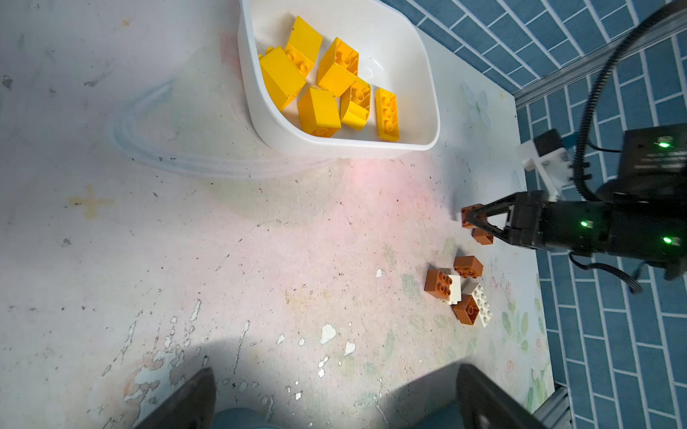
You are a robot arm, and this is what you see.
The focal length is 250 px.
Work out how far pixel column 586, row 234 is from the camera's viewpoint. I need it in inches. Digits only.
10.8

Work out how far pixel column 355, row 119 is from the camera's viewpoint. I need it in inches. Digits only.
12.6

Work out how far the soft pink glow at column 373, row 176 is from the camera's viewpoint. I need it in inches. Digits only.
13.7

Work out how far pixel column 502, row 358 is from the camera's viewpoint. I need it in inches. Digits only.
18.6

